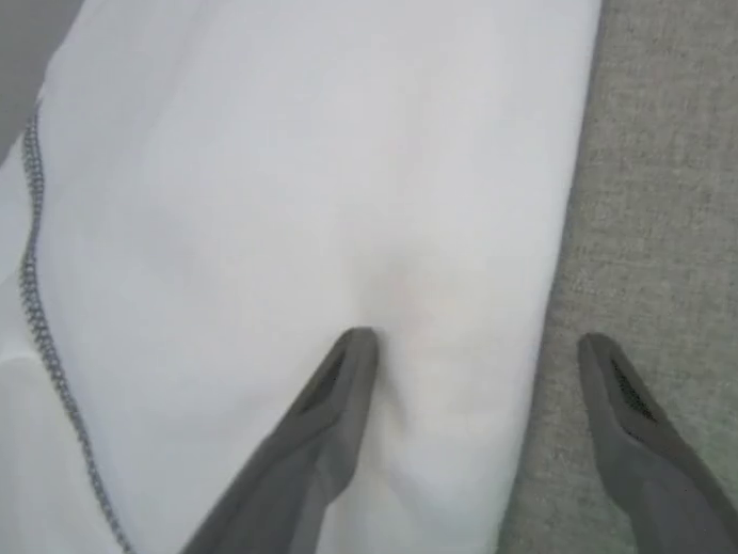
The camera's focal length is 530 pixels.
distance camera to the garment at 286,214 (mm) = 122
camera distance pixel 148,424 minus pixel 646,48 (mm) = 29
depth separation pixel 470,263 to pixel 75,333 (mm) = 37
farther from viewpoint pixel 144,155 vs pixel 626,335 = pixel 144,155
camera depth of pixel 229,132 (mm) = 129
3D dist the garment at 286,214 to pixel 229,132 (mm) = 25
